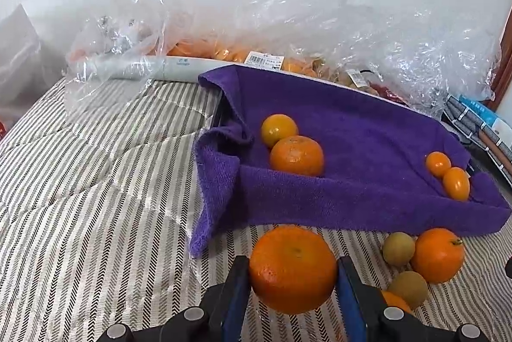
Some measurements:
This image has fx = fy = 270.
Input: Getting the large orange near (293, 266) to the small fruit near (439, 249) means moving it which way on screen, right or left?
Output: right
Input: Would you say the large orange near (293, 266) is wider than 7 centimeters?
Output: no
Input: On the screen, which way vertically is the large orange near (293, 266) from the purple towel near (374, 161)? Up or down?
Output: down
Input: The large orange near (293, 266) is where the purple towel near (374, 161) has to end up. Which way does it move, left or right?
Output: left
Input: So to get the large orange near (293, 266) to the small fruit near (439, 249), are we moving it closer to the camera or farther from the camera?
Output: farther
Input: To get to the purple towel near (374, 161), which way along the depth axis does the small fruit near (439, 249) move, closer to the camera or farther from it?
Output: farther
